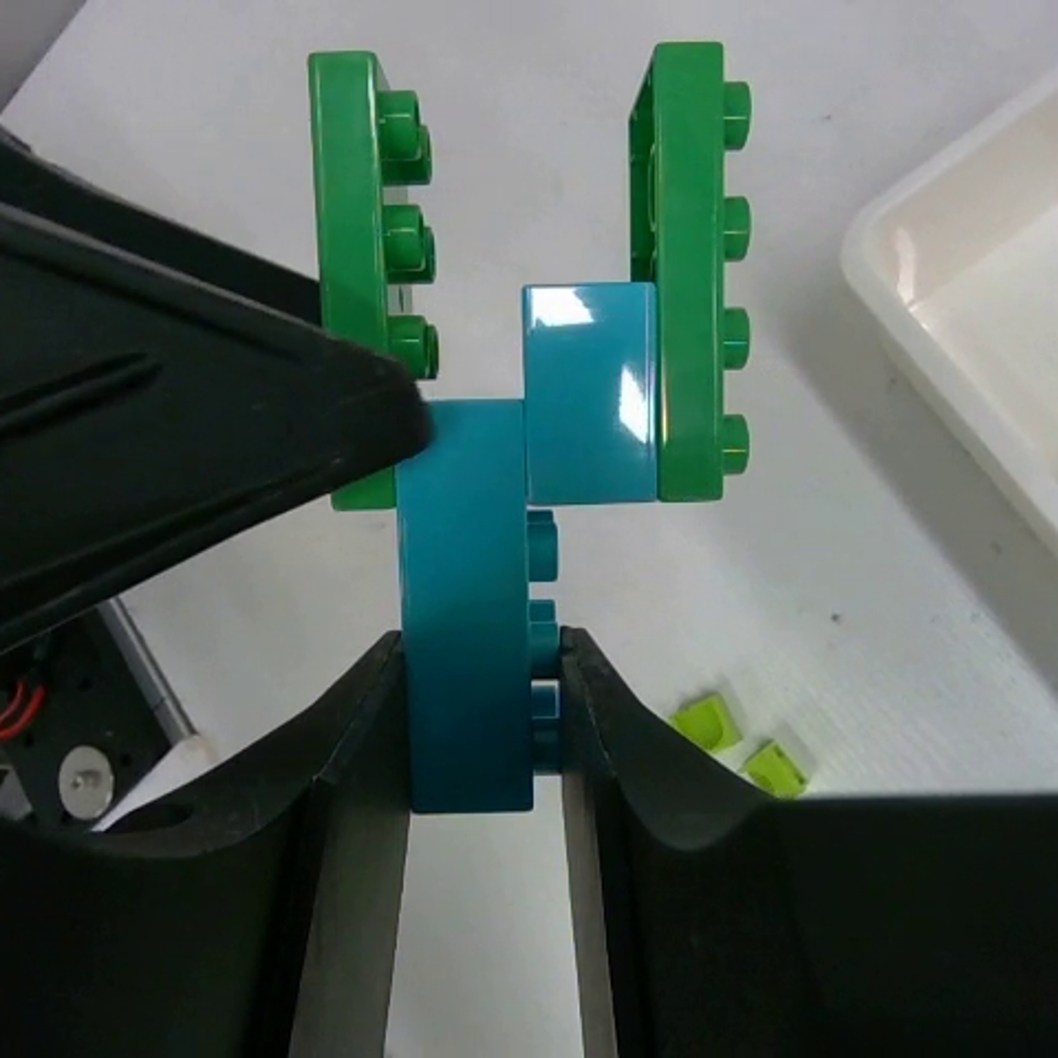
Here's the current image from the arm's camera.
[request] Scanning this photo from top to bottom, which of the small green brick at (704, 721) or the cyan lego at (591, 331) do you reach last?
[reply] the small green brick
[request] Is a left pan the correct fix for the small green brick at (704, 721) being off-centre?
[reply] no
